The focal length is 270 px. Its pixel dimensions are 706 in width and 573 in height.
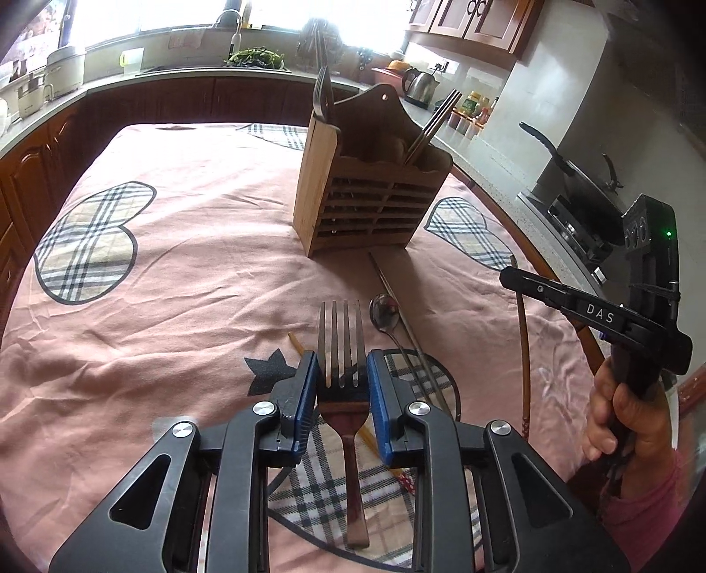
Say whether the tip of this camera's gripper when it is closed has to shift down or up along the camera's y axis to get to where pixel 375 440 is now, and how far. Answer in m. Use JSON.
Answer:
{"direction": "down", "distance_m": 0.081}

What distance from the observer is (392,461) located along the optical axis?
65mm

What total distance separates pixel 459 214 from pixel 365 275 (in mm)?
296

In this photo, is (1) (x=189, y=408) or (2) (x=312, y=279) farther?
(2) (x=312, y=279)

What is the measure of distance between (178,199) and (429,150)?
313 millimetres

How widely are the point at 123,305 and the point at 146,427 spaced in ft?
0.357

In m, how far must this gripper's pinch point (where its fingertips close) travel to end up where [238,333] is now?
0.110

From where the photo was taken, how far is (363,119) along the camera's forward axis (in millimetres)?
244

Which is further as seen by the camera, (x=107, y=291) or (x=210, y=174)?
(x=210, y=174)

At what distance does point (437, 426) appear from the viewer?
6.7 cm

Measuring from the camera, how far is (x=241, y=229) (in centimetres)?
28.5

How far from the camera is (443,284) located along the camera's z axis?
0.322 meters

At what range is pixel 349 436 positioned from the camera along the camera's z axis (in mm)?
114

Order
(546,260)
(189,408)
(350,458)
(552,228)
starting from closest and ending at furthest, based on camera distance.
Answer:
(350,458)
(189,408)
(546,260)
(552,228)

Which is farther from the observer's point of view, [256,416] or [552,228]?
[552,228]

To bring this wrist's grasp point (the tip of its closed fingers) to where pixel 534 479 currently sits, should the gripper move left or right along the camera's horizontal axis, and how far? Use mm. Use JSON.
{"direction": "right", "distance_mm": 51}

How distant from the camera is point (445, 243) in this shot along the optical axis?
39.2cm

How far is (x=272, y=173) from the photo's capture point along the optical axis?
38.0cm

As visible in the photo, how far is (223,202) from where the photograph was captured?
1.002ft

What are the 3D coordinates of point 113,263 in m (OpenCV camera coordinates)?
(-0.228, -0.026, 0.204)

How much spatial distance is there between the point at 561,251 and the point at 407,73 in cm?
136.6

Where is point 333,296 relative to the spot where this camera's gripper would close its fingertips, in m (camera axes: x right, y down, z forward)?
(-0.005, -0.028, 0.132)

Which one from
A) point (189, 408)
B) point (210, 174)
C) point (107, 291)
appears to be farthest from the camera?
point (210, 174)

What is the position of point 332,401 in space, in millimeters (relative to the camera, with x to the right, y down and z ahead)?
(-3, 51, 116)

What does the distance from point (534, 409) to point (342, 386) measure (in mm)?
273

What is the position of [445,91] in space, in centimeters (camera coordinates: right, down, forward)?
(63.9, -118.7, 122.9)

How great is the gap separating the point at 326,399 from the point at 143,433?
0.142m
